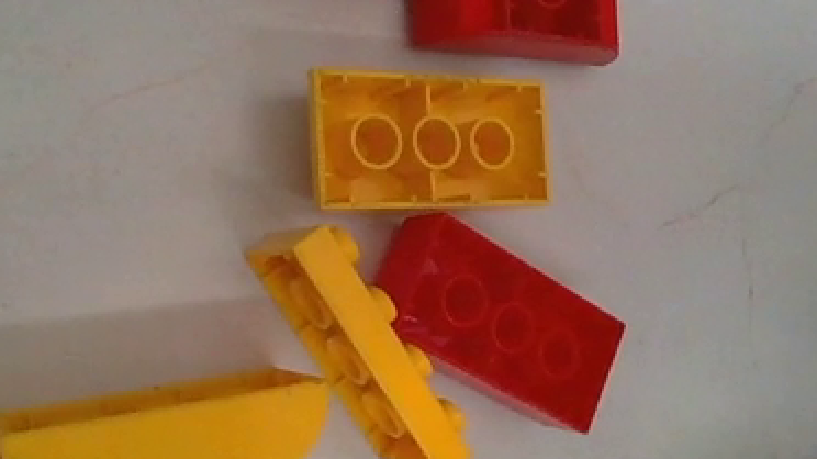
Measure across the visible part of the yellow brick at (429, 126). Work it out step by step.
True size ≈ 3.1 cm
Opposite edges: (429, 77), (429, 205)
Apparent size = 205 - 77 = 128 px
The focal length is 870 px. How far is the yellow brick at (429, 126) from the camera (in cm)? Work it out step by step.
Distance from the camera = focal length × true size / apparent size = 870 × 3.1 / 128 = 21.1 cm
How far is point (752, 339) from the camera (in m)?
0.28
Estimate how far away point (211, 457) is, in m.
0.17
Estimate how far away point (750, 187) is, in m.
0.29
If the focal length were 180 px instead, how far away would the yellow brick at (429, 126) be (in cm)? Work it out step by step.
Distance from the camera = focal length × true size / apparent size = 180 × 3.1 / 128 = 4.4 cm
